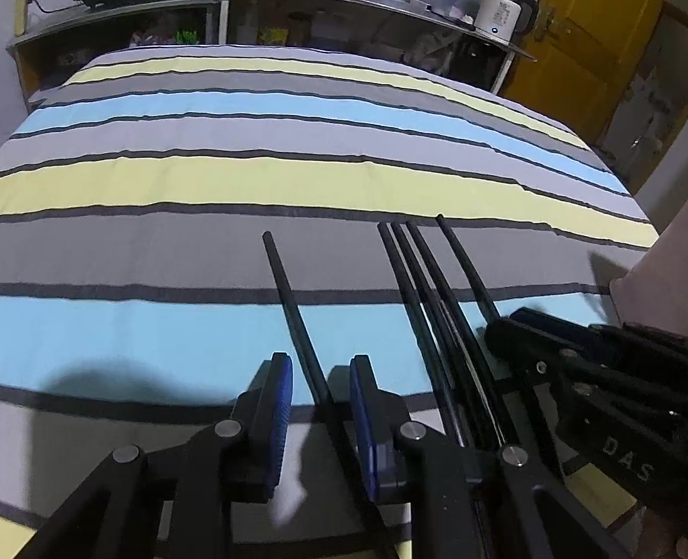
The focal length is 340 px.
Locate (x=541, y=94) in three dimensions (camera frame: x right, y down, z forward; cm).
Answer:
(92.1, -83.9, 118.5)

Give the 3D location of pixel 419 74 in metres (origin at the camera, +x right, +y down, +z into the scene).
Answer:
(0.104, -0.269, 0.379)

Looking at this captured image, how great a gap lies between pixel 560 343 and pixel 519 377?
3.6cm

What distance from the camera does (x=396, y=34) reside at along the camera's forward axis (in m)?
1.125

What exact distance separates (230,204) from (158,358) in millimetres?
89

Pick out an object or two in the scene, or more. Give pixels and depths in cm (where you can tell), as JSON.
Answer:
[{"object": "yellow door", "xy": [598, 14]}, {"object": "kettle", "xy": [505, 8]}, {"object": "striped tablecloth", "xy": [164, 180], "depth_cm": 16.8}]

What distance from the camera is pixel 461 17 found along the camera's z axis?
0.932 metres

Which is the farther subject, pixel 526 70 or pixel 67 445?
pixel 526 70

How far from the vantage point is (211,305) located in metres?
0.133

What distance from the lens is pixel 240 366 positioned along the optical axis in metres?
0.122

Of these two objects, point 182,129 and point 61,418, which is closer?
point 61,418

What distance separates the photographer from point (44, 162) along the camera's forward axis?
0.507 ft

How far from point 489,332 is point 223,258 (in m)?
0.130

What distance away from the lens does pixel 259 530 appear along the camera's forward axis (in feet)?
0.291

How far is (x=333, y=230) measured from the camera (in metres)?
0.173

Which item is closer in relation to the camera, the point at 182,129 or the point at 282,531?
the point at 282,531

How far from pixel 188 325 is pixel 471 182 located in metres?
0.212

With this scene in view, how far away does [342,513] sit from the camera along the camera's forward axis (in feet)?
0.324
